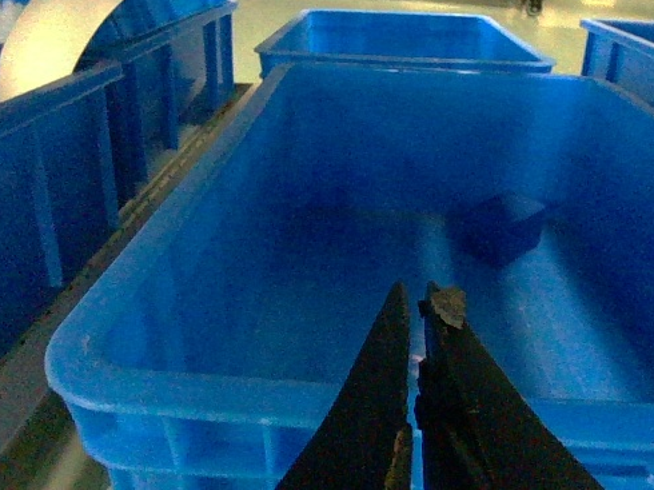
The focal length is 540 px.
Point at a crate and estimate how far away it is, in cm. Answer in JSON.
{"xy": [379, 39], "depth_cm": 94.9}
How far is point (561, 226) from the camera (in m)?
0.56
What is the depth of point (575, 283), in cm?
47.7
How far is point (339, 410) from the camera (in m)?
0.07
